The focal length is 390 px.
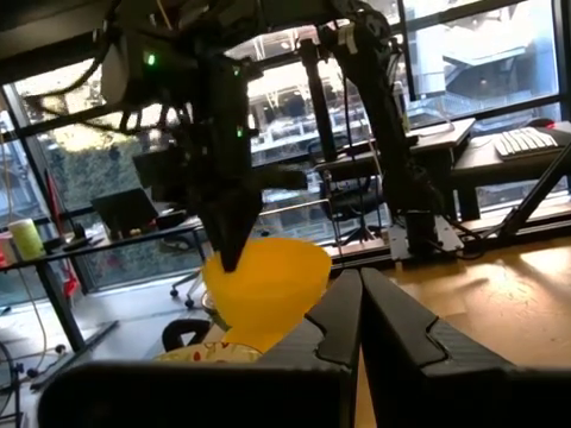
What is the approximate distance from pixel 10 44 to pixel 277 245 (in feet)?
12.84

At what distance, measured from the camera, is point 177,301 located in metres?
3.17

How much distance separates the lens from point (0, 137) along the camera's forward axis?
3639 millimetres

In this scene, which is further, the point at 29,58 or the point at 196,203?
the point at 29,58

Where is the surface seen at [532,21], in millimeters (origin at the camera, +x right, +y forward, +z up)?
(1945, 2837, 1519)

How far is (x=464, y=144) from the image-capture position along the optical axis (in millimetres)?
1387

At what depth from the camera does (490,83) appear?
298.0 cm

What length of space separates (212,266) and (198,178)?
0.308 ft

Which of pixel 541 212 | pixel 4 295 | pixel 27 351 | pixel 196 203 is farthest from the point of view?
pixel 4 295

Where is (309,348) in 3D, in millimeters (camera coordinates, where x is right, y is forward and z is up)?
(4, 61, -21)

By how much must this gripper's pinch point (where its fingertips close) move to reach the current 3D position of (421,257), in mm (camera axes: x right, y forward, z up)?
(227, 570, -59)

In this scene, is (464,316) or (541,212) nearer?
(464,316)

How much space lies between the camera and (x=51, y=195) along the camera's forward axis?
3.70 metres

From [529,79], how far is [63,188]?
163.34 inches

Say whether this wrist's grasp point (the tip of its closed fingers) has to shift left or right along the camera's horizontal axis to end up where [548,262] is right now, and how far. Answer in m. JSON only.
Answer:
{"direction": "right", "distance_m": 0.393}

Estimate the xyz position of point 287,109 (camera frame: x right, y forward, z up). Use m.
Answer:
(0.023, 3.246, 0.871)

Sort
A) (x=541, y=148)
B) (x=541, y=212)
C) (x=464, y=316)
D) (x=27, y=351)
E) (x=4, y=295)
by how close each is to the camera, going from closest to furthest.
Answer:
(x=464, y=316) < (x=541, y=212) < (x=541, y=148) < (x=27, y=351) < (x=4, y=295)

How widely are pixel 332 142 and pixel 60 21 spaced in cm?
297.0

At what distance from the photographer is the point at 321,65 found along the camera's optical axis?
1.34 m

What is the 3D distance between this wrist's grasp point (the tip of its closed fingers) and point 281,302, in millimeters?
279

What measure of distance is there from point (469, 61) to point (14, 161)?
13.269 ft

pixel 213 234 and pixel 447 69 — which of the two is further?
pixel 447 69

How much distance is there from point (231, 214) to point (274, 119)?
9.829 feet

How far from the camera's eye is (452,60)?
3.00 m

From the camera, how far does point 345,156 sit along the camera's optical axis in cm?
140.7

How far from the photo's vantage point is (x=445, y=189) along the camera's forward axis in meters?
1.14

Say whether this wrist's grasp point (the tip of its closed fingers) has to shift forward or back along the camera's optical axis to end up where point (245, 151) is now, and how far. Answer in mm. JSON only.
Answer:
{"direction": "forward", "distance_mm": 275}
